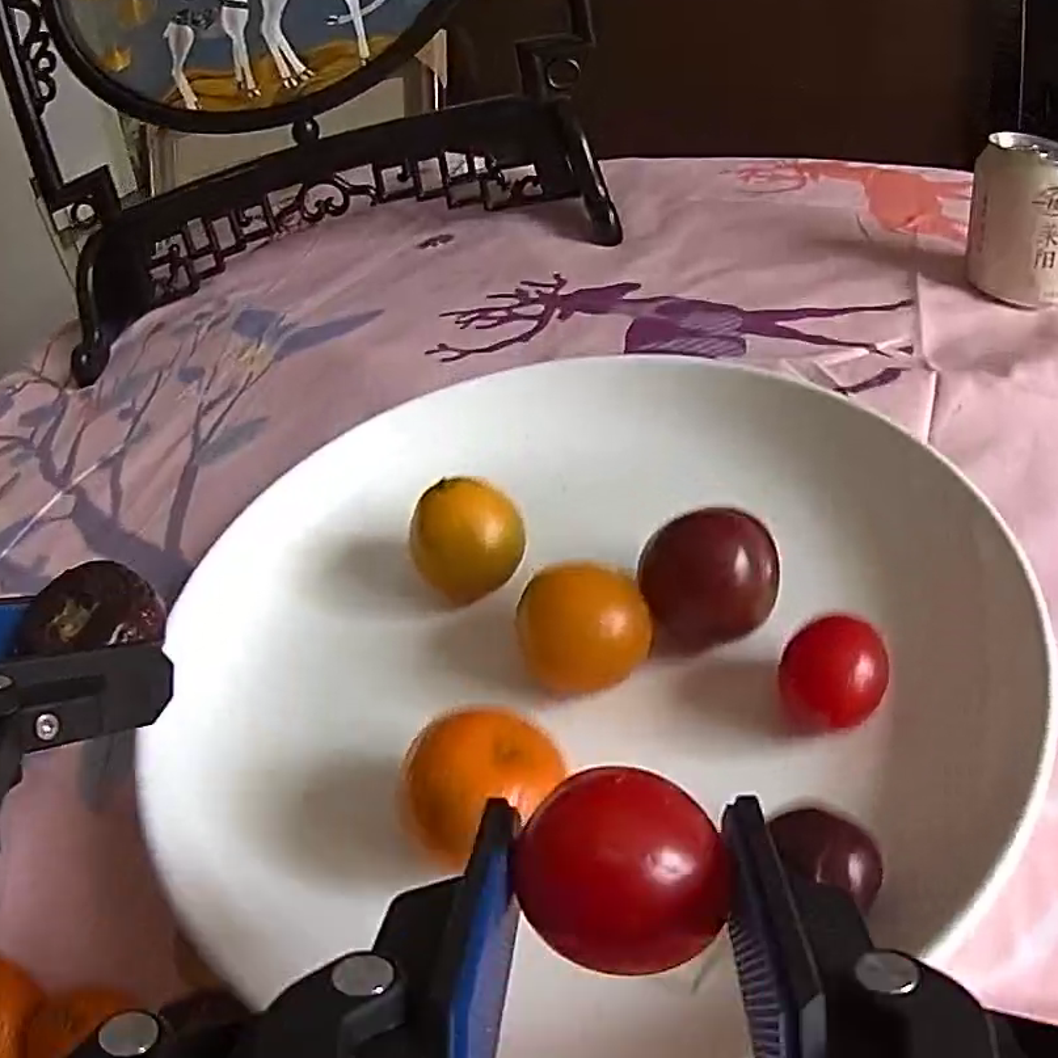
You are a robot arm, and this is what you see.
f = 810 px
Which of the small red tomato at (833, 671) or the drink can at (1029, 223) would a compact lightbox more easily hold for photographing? The small red tomato
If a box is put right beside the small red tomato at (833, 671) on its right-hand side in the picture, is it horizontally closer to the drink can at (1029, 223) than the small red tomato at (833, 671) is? Yes
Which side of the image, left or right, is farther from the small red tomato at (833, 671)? Left
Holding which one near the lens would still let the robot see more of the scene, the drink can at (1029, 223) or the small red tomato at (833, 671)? The small red tomato
